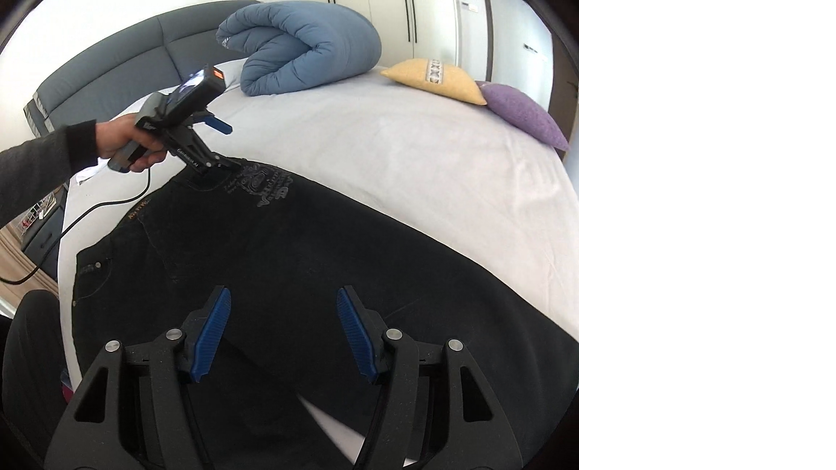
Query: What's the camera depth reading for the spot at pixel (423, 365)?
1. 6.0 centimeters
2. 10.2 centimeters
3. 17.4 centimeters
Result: 1.
